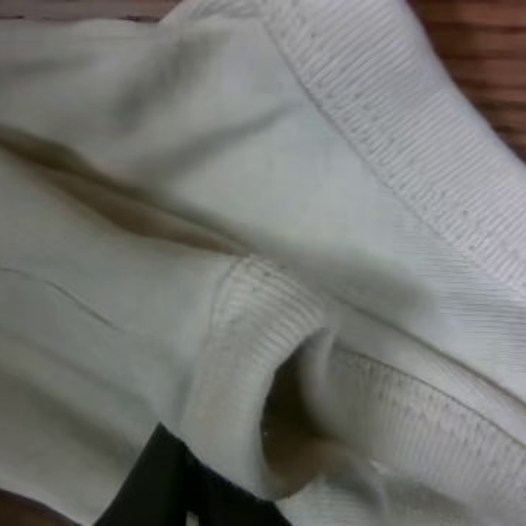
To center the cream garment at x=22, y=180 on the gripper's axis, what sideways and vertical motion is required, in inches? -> left 1.4 in, up 1.9 in
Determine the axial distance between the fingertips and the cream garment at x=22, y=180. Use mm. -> 19 mm
